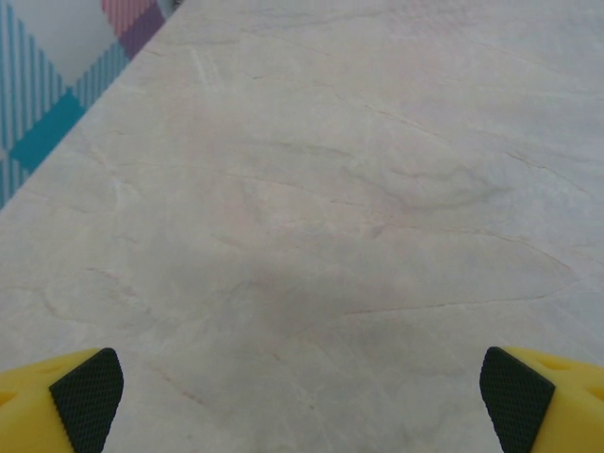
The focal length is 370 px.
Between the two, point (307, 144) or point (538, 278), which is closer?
point (538, 278)

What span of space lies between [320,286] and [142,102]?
8.76 inches

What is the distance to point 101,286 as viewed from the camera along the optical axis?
21.6cm

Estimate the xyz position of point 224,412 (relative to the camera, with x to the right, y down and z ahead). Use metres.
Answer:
(-0.034, 0.086, 0.170)

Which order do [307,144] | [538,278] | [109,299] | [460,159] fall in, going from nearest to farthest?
1. [538,278]
2. [109,299]
3. [460,159]
4. [307,144]

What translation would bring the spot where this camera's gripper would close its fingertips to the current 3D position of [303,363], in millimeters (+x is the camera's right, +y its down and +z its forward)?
(2, 31, 86)

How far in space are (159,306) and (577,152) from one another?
26.6 centimetres

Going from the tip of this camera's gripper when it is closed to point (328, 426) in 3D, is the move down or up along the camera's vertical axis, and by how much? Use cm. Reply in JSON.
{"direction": "down", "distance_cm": 5.2}

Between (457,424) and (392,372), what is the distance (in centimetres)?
3.3

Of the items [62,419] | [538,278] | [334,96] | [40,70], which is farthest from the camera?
[40,70]

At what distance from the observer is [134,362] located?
0.619 ft

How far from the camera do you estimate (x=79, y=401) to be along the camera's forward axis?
7.7 cm

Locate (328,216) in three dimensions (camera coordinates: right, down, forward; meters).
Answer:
(0.019, -0.007, 0.223)

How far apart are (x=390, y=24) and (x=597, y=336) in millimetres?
283

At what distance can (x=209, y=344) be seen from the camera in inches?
7.46

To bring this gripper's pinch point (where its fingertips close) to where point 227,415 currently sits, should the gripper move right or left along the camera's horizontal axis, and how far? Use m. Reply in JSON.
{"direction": "left", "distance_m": 0.032}

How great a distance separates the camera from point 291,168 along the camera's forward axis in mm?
247

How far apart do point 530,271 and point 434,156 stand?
90 millimetres

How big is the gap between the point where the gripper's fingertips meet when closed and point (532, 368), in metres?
0.05

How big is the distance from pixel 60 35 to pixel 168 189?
0.22 m

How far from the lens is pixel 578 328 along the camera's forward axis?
0.17 meters

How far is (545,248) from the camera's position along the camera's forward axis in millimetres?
195

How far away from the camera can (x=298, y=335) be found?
0.611 feet

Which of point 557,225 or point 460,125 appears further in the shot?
point 460,125

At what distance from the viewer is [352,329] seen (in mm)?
185

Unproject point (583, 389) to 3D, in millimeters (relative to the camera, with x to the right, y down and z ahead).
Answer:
(52, 29, 67)
